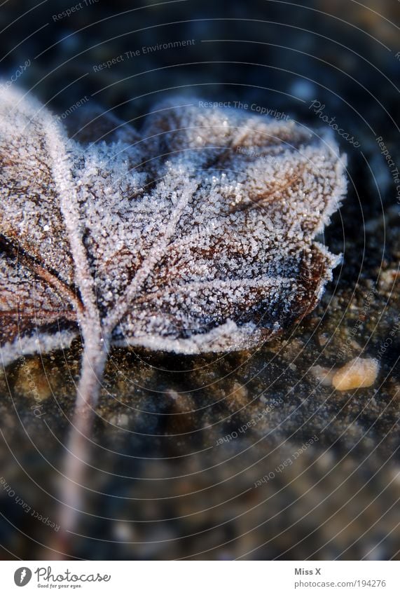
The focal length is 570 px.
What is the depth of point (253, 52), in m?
0.09
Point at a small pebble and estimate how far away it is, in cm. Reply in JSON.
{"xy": [356, 374], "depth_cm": 8.1}
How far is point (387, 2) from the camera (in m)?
0.09
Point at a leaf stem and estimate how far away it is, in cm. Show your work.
Pixel: (80, 443)
Opposite edges: (61, 558), (99, 333)
Size in pixels = sqrt((99 - 61)**2 + (558 - 333)**2) = 228 px
Physical size ~ 3.2 cm
Distance = focal length * physical size / size in pixels = 570 * 3.2 / 228 = 8.0 cm
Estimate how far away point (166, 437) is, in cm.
7.9
